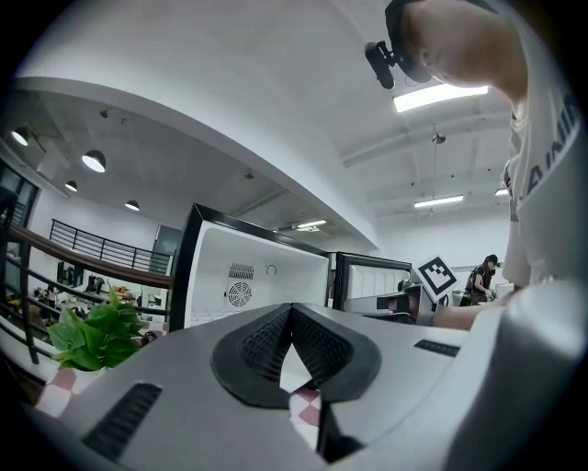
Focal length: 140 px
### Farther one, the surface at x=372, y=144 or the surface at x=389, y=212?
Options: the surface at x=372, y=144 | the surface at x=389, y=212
the surface at x=389, y=212

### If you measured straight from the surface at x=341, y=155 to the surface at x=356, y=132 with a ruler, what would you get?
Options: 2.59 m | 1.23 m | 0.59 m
0.59 m

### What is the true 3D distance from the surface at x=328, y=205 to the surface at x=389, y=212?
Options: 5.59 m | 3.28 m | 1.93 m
3.28 m

